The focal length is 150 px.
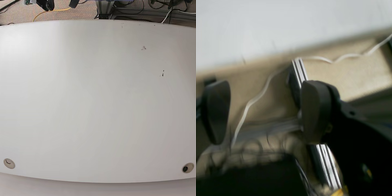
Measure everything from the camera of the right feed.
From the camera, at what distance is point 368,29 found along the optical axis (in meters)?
0.17

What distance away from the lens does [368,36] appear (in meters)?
0.17

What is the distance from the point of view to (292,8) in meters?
0.17

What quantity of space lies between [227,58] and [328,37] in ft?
0.37

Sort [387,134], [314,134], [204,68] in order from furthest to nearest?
1. [204,68]
2. [314,134]
3. [387,134]

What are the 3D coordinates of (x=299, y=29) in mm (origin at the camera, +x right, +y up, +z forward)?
(5, 75, 165)

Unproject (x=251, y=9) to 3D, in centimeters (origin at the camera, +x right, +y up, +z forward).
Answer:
(-4.7, 10.0, 16.1)

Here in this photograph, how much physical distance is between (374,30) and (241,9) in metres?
0.15

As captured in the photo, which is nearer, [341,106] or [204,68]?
[341,106]

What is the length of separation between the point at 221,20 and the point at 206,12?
0.070ft

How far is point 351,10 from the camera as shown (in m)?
0.17

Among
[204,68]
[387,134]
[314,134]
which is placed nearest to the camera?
[387,134]

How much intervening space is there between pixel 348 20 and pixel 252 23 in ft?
0.34

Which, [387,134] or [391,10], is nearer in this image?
[387,134]

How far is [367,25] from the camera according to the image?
0.17 meters

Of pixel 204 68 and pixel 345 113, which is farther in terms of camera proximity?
pixel 204 68

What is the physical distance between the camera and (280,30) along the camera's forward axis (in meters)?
0.16

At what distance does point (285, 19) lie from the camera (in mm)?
163

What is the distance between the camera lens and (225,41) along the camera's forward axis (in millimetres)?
151

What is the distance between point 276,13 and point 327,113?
0.439ft

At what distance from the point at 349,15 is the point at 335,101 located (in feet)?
0.43

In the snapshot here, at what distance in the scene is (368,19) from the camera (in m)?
0.17

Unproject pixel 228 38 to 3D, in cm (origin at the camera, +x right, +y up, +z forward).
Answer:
(-7.1, 6.4, 15.1)
